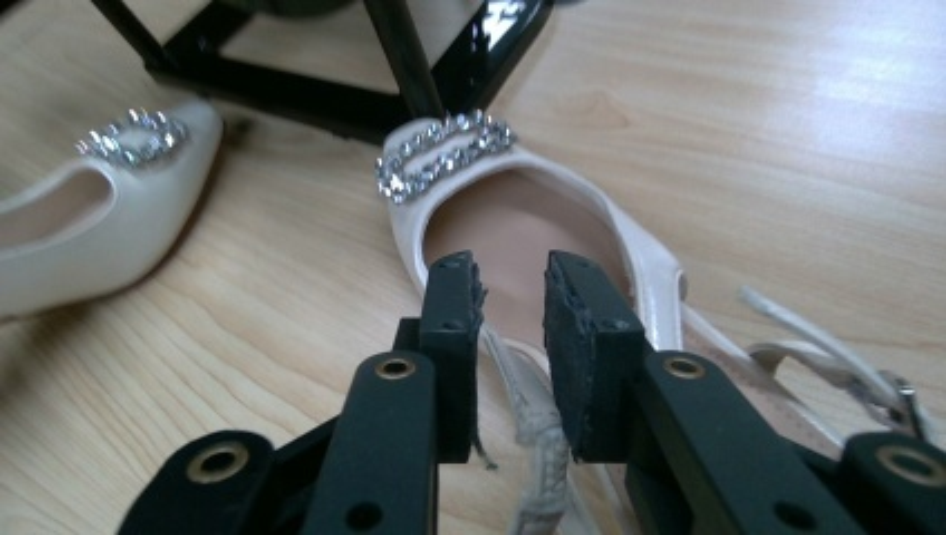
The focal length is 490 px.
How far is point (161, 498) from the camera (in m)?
0.052
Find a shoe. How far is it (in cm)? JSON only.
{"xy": [92, 224], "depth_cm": 22.1}
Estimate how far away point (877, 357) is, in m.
0.157
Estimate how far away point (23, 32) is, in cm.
46.4
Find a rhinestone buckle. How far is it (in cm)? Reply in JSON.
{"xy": [132, 157], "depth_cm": 23.9}
